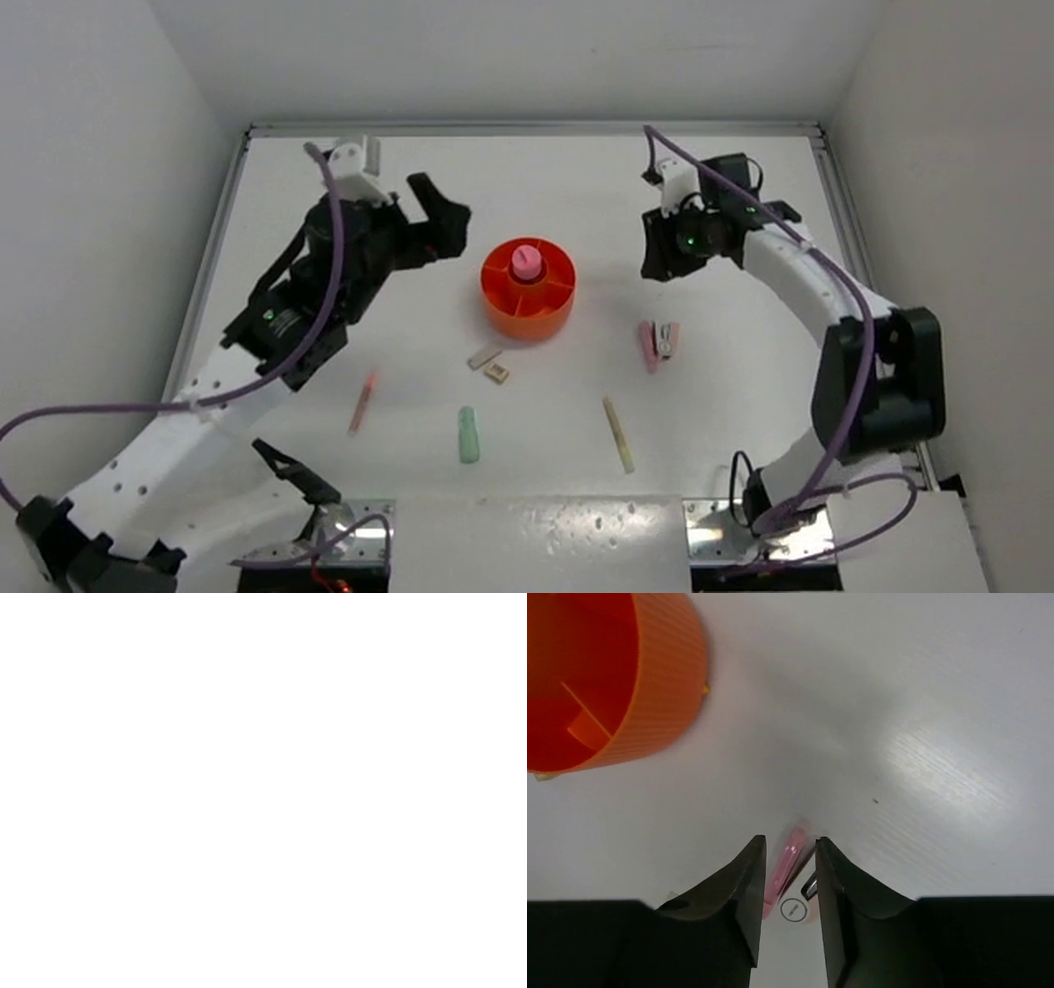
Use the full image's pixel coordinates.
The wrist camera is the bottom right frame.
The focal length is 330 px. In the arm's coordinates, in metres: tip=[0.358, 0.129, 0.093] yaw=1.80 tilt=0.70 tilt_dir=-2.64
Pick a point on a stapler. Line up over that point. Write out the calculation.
Stapler: at (792, 855)
Going straight down, the gripper lands at: (822, 795)
Gap right in the picture: about -0.021 m
Gap up in the picture: about -0.046 m
Picture right, in the arm's axes = (cos(yaw), sin(yaw)) = (cos(1.80), sin(1.80)) = (-0.227, 0.974)
Picture up, in the arm's axes = (-sin(yaw), cos(yaw)) = (-0.974, -0.227)
Move = gap right * picture right + gap up * picture up = -0.021 * (-0.227, 0.974) + (-0.046) * (-0.974, -0.227) = (0.050, -0.010) m
Goal = tip + move = (0.358, 0.129) + (0.050, -0.010) = (0.408, 0.119) m
Distance to move = sqrt(0.050^2 + (-0.010)^2) = 0.051 m
Lined up already (within 0.02 m)? 0.051 >= 0.02, so no
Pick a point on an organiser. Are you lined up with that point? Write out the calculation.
Organiser: at (667, 684)
Going straight down, the gripper lands at: (822, 795)
Gap right in the picture: about -0.083 m
Gap up in the picture: about 0.078 m
Picture right, in the arm's axes = (cos(yaw), sin(yaw)) = (cos(1.80), sin(1.80)) = (-0.227, 0.974)
Picture up, in the arm's axes = (-sin(yaw), cos(yaw)) = (-0.974, -0.227)
Move = gap right * picture right + gap up * picture up = -0.083 * (-0.227, 0.974) + 0.078 * (-0.974, -0.227) = (-0.057, -0.099) m
Goal = tip + move = (0.358, 0.129) + (-0.057, -0.099) = (0.301, 0.030) m
Distance to move = sqrt((-0.057)^2 + (-0.099)^2) = 0.114 m
Lined up (within 0.02 m)? 0.114 >= 0.02, so no
